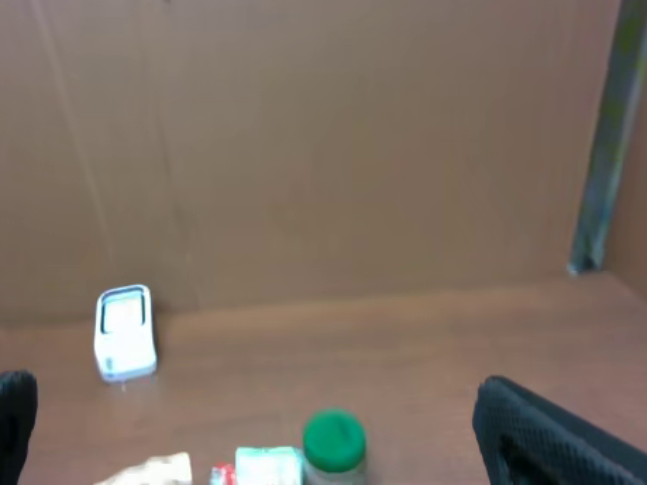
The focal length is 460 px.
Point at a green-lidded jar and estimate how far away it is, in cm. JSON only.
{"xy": [333, 433], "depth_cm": 47.9}
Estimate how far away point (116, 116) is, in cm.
71.1
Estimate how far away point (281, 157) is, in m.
0.729
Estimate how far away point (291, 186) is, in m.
0.749
